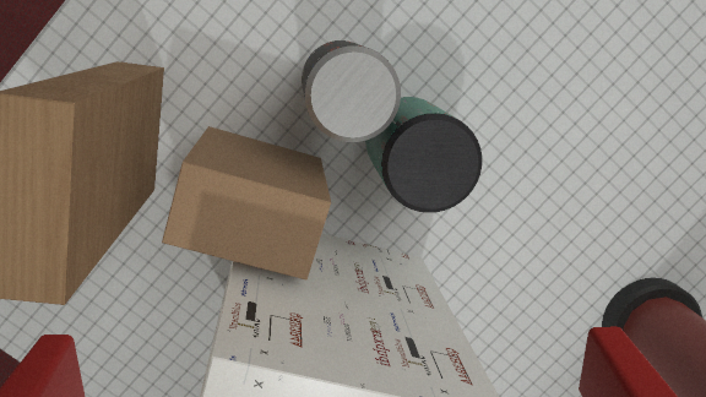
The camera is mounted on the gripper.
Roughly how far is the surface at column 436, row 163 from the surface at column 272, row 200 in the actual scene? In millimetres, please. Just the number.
123
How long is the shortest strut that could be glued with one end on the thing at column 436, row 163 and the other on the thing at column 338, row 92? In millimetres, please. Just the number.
8
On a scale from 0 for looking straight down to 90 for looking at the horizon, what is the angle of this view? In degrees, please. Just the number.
16
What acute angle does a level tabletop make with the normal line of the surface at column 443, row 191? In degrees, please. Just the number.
90
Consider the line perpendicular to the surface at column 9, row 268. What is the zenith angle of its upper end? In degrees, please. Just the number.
0
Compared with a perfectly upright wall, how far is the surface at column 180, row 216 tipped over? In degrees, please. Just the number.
90
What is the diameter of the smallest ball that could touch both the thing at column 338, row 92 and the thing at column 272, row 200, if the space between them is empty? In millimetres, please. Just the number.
37
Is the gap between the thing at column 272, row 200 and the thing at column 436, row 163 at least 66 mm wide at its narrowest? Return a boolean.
false
